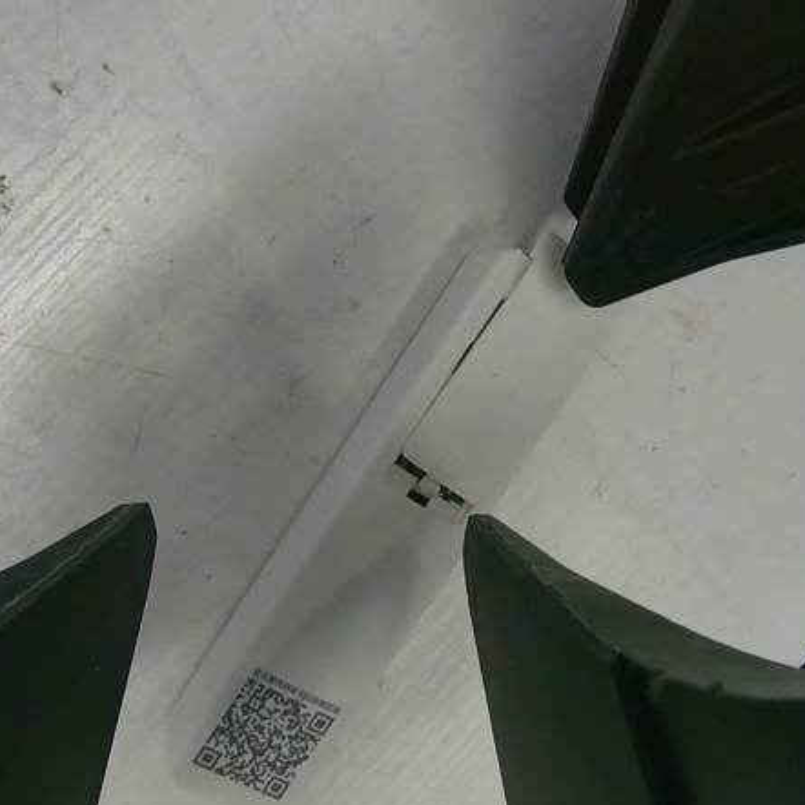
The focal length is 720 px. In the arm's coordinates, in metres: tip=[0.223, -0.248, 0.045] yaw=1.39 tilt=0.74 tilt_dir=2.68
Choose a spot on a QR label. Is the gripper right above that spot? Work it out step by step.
QR label: pixel (274, 723)
Going straight down, the gripper lands at: (282, 494)
Offset right in the image ≈ -0.006 m
Offset up in the image ≈ -0.050 m
Image right, in the arm's axes = (cos(yaw), sin(yaw)) = (cos(1.39), sin(1.39)) = (0.180, 0.984)
Image up, in the arm's axes = (-sin(yaw), cos(yaw)) = (-0.984, 0.180)
Move = offset right × image right + offset up × image up = -0.006 × (0.180, 0.984) + (-0.050) × (-0.984, 0.180) = (0.048, -0.015) m
Goal = tip + move = (0.223, -0.248) + (0.048, -0.015) = (0.271, -0.263) m
Length of the move = √(0.048² + (-0.015)²) = 0.050 m
Lined up (within 0.02 m)? 0.050 ≥ 0.02, so no
